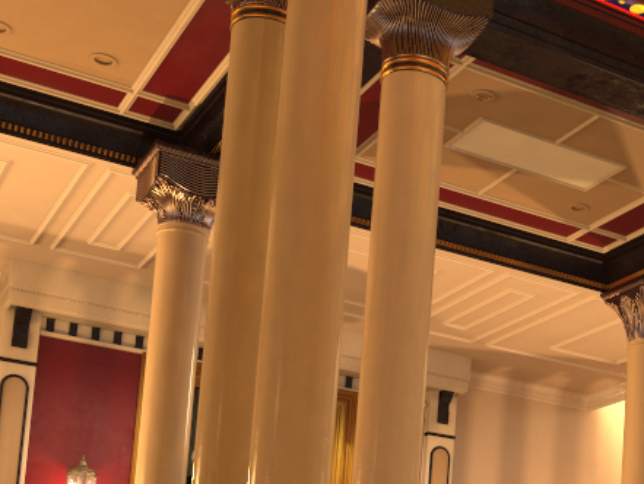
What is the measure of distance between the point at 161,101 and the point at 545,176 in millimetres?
2904

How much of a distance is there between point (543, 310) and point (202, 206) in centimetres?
512

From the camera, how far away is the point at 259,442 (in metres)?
5.54

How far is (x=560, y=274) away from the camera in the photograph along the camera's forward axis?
1173cm

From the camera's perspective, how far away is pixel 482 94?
30.7 feet

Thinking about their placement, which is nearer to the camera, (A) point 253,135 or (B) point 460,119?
(A) point 253,135

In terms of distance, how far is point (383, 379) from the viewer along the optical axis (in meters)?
6.70

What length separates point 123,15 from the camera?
9.03 m

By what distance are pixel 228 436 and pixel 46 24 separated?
394cm

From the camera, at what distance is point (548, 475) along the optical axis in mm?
16564

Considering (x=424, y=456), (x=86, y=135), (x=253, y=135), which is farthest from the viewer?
(x=424, y=456)

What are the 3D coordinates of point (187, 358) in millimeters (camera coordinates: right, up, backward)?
(-968, -850, -9696)

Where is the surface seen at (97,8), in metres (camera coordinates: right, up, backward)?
(-1.36, 1.36, -8.99)

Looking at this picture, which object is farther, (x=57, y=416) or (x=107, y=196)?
(x=57, y=416)

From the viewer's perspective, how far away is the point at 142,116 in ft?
33.9

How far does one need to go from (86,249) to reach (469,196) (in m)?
4.39

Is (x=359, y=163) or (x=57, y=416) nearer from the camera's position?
(x=359, y=163)

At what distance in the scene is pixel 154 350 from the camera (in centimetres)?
970

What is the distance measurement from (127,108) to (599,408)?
910cm

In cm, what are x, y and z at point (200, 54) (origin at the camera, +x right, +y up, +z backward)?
(-78, 117, -937)

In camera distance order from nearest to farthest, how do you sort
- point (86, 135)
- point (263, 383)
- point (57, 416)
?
point (263, 383)
point (86, 135)
point (57, 416)

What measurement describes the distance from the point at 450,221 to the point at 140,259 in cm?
376

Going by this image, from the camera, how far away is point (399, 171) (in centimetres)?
708
